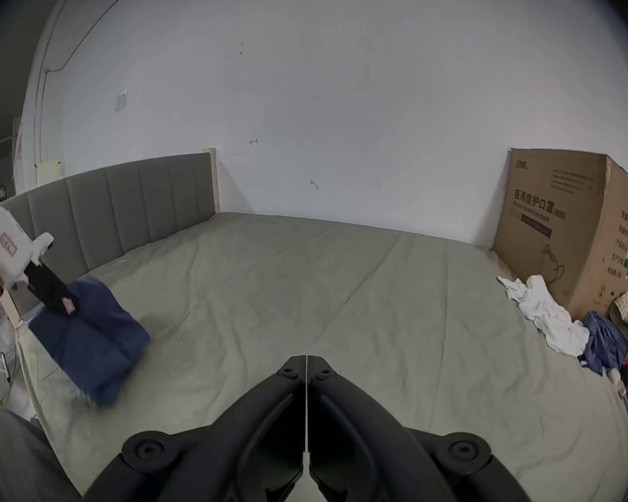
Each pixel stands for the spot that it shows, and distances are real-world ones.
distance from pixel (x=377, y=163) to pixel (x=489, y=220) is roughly 60.9 cm
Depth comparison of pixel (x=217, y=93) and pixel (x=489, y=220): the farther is pixel (x=217, y=93).
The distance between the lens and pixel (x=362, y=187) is 101.5 cm.
